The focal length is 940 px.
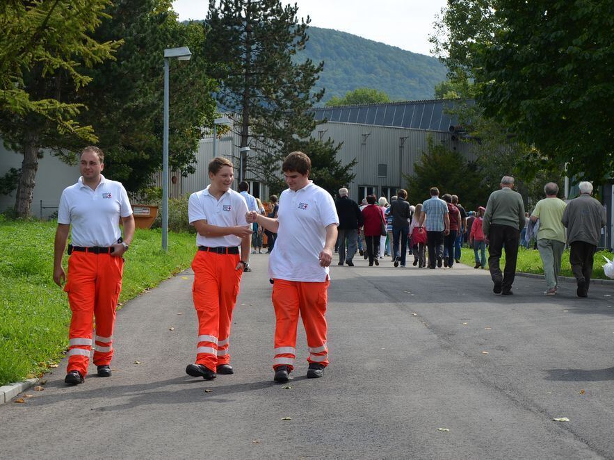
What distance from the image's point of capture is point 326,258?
7386 millimetres

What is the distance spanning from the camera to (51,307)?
11135 millimetres

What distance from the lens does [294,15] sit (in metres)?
55.1

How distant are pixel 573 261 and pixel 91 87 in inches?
908

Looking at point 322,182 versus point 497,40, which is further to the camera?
point 322,182

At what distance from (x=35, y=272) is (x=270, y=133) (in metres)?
42.3

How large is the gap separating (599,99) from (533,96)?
6.48 feet

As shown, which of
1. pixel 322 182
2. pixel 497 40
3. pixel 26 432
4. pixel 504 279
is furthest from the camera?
pixel 322 182

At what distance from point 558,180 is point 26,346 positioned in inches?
2013

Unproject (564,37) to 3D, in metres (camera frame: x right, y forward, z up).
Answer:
(5.41, 19.74, 4.03)

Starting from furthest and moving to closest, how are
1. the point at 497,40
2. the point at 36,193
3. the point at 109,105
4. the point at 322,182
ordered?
the point at 322,182 > the point at 36,193 > the point at 109,105 > the point at 497,40

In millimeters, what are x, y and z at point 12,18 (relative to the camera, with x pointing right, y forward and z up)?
(-2689, 8625, 1932)

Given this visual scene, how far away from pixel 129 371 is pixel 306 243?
1.86 m

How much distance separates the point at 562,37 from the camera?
19690 mm

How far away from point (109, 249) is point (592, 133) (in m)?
13.7

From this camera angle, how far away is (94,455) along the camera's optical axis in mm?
5131

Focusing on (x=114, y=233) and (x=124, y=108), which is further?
(x=124, y=108)

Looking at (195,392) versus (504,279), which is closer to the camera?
(195,392)

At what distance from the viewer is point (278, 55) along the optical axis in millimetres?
54485

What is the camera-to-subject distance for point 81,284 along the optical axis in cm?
757

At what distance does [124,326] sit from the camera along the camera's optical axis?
1069cm

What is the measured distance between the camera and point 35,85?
3361cm

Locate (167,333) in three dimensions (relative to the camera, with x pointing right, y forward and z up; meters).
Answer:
(-1.52, 10.25, -1.12)
